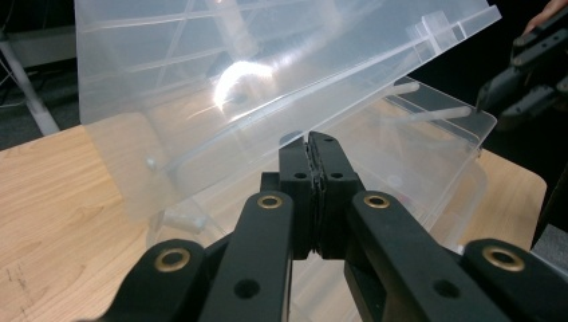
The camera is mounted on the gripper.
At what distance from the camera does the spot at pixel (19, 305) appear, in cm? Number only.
26.9

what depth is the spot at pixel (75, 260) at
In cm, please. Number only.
30.3

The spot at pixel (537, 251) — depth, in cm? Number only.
115.6

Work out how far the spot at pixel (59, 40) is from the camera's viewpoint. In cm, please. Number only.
135.9

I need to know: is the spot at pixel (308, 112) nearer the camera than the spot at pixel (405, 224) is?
Nope.

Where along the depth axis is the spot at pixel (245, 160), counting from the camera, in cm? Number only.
10.2

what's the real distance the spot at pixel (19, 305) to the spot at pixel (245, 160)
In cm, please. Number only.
31.6

